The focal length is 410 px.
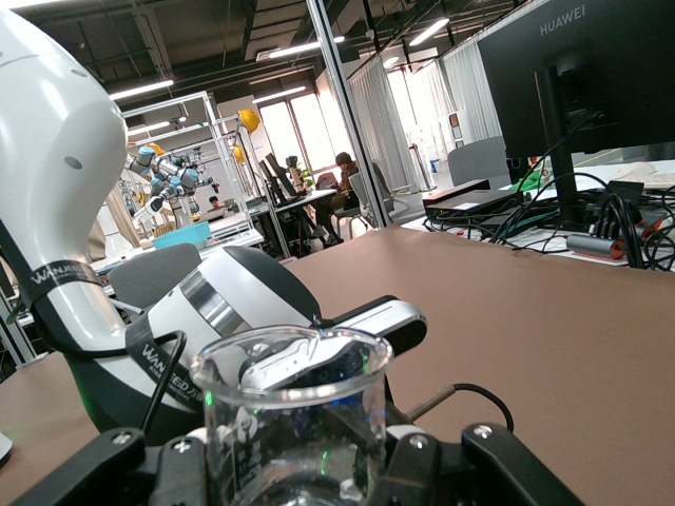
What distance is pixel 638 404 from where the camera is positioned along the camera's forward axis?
0.350 meters

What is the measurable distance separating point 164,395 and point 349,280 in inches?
27.95

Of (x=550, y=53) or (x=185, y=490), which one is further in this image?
(x=550, y=53)

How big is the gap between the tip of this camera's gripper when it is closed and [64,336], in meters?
0.213

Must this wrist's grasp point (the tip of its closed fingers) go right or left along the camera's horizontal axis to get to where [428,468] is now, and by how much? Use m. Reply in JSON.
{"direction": "right", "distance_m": 0.033}

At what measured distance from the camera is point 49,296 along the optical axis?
291 mm

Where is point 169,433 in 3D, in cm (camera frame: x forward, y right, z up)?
(25.0, -10.5, -11.1)

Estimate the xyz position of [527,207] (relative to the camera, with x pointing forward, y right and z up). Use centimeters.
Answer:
(85.7, 39.6, 10.1)

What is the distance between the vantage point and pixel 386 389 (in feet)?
1.070

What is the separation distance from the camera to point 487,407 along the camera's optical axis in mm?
405

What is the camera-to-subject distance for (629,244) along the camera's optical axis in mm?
605

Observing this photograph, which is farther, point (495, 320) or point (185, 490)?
point (495, 320)

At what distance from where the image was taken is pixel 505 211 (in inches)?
40.73

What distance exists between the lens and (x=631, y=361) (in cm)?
40.4

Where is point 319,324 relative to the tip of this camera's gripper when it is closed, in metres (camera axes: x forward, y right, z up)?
(0.098, -0.003, 0.015)

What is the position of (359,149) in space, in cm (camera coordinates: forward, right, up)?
(134.6, 6.3, 34.8)

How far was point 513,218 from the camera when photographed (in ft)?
2.907

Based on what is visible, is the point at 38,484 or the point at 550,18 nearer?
the point at 38,484

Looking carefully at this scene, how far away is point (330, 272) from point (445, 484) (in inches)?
38.26

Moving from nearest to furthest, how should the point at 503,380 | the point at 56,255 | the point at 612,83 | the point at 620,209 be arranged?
the point at 56,255 < the point at 503,380 < the point at 620,209 < the point at 612,83

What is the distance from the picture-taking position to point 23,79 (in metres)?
0.320

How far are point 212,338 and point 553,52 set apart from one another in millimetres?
918

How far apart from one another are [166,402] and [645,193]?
104.3 centimetres

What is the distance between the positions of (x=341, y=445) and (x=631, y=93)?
34.95 inches

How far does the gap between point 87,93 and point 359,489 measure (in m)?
0.397

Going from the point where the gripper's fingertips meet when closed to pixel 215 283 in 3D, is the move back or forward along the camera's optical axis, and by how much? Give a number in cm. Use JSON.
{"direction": "forward", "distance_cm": 9.7}

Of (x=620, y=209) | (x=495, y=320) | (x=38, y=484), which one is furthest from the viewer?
(x=620, y=209)
